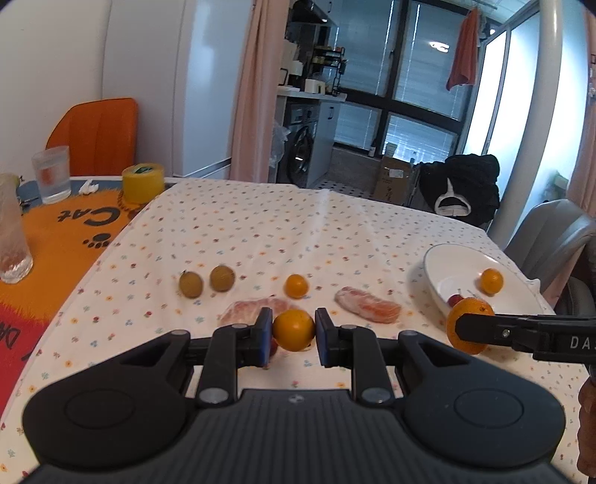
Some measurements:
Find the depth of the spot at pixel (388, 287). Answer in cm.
31.9
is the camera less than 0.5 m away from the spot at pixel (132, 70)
No.
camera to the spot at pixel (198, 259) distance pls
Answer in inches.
12.4
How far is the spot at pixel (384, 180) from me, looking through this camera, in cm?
238.8
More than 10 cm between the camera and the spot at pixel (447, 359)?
No.
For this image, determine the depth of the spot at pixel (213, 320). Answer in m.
0.246
